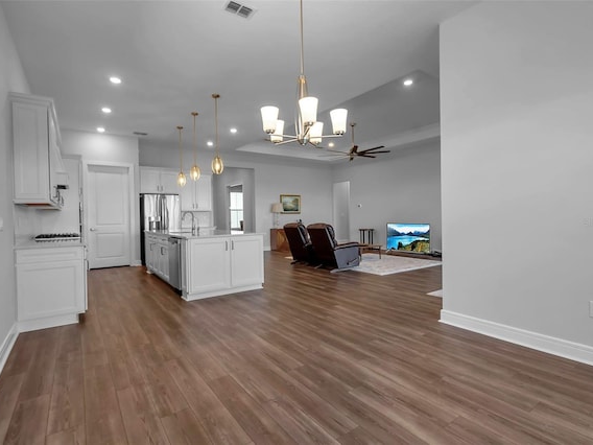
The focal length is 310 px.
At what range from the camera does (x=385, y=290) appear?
183 inches

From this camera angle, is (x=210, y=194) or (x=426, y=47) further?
(x=210, y=194)

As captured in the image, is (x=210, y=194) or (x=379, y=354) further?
(x=210, y=194)

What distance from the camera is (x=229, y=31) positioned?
3273 mm

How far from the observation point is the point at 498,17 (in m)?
2.84

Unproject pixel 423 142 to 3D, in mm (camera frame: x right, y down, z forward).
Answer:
(3375, -2128, 8491)

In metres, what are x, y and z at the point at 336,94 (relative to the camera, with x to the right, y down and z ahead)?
(0.64, -2.05, 5.07)

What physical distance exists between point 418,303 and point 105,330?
356cm

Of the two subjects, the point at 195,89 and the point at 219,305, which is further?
the point at 195,89

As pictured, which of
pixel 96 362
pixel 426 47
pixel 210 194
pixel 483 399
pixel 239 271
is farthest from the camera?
pixel 210 194

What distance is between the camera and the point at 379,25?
3.23m

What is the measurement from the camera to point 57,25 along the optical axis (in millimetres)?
3052

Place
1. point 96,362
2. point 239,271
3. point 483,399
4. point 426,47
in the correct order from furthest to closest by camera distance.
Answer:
1. point 239,271
2. point 426,47
3. point 96,362
4. point 483,399

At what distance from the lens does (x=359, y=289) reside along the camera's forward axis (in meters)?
4.74

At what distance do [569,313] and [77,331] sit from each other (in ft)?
14.5

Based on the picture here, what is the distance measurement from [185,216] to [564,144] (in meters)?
7.79

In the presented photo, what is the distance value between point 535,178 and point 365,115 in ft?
15.3

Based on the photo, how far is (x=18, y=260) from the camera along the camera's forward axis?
10.1ft

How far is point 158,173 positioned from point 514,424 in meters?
7.95

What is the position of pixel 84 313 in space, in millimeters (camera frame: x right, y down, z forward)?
(-2542, 1093, 3681)

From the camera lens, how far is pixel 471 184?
10.1 feet

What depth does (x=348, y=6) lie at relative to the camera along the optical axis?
2913 mm

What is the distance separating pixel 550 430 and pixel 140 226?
7.54 m
